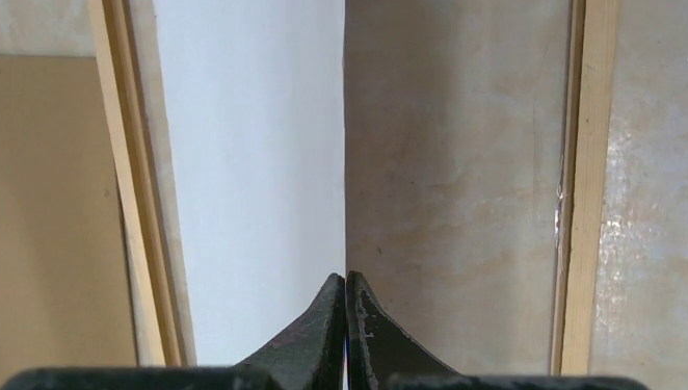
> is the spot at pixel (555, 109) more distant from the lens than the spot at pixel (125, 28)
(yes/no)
no
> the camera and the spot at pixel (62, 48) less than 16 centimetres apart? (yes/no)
no
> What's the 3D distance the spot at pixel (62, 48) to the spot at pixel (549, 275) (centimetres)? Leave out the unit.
40.0
